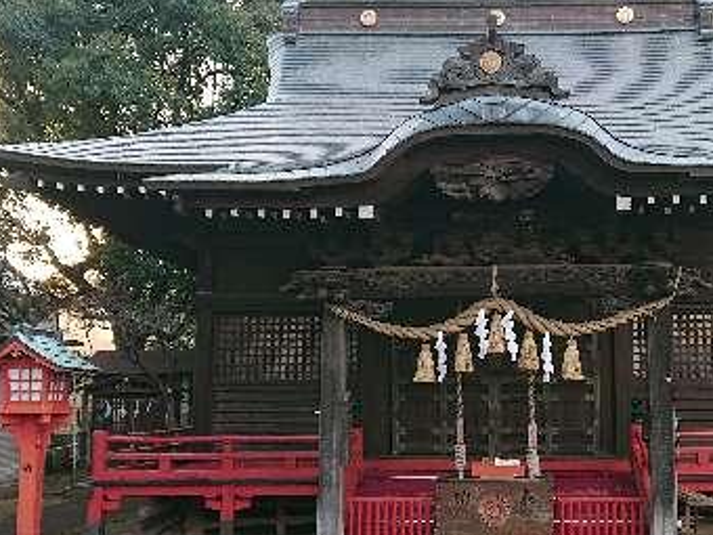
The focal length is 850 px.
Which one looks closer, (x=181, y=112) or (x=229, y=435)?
(x=229, y=435)

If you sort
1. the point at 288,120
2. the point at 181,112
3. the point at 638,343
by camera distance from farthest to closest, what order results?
1. the point at 181,112
2. the point at 288,120
3. the point at 638,343

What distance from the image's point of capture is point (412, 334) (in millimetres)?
9352

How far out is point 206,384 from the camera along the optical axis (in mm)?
12233

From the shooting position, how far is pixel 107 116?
75.0ft

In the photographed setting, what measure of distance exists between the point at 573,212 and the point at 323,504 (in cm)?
442

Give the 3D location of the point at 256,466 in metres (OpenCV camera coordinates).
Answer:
(-1.27, 2.58, 11.15)

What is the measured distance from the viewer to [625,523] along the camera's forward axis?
909 cm

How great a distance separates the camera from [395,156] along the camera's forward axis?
8.93 m

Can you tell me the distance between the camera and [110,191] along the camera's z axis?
11385 millimetres

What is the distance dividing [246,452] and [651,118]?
25.3 feet

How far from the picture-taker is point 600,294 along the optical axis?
30.7ft

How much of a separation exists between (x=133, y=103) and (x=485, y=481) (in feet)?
52.3

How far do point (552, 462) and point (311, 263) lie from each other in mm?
4183

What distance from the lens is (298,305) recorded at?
12.1m

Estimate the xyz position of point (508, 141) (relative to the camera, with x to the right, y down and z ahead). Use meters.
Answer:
(1.61, -1.33, 8.91)

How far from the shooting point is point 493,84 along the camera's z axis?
9.94 m

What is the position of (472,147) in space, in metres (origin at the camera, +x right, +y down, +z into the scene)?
(1.24, -1.27, 8.99)

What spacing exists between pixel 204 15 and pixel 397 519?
17.5m

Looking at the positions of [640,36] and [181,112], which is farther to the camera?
[181,112]

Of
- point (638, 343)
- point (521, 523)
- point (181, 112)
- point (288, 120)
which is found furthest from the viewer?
point (181, 112)

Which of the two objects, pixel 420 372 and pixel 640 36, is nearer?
pixel 420 372

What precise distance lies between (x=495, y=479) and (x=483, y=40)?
5.24 m
